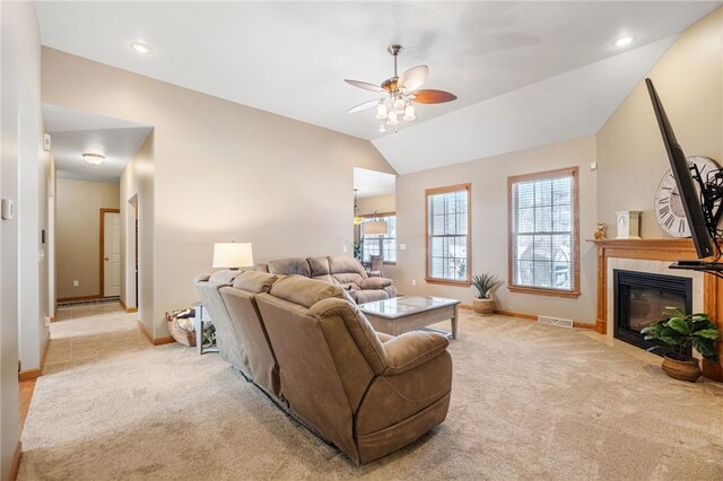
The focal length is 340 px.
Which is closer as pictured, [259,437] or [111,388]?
[259,437]

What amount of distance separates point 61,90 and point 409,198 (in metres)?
5.63

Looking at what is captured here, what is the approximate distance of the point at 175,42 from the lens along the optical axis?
336 cm

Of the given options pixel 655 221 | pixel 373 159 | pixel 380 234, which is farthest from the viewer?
pixel 380 234

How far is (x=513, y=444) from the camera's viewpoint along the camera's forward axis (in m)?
2.07

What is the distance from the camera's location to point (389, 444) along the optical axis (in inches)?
74.2

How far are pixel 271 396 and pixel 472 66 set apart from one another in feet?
12.7

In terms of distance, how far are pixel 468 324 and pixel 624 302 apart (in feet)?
6.33

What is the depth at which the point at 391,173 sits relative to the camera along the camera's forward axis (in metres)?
7.27

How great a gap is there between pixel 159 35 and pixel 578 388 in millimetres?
4915

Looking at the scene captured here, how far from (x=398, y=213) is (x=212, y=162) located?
4.12 meters

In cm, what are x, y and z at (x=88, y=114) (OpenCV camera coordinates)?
(-299, -138, 375)

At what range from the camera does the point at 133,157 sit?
546cm

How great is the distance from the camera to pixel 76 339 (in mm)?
4363

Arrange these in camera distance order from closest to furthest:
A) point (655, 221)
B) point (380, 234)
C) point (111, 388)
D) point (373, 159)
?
point (111, 388) → point (655, 221) → point (373, 159) → point (380, 234)

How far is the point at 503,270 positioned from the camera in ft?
19.0

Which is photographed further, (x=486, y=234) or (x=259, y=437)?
(x=486, y=234)

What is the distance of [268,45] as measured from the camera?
3.40m

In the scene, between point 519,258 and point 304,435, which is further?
point 519,258

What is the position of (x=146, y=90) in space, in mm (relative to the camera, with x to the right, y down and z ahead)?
(-2544, -1769, 4047)

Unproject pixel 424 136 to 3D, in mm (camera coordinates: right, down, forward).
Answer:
(1113, -1855, 6078)

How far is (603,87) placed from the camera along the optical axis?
4133mm

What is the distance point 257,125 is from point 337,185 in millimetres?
1669
